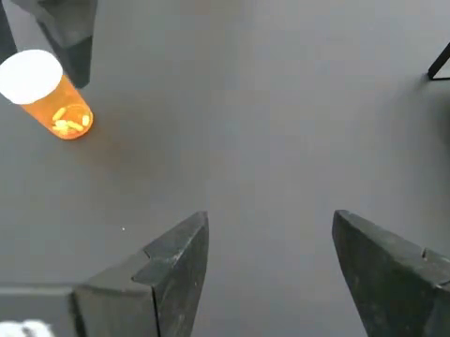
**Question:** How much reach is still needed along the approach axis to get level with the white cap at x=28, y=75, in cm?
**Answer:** 13.9

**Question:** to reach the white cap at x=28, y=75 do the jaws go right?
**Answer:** No.

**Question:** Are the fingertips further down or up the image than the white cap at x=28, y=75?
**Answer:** Down.

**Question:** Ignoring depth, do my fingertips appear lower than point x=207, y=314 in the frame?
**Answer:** No.

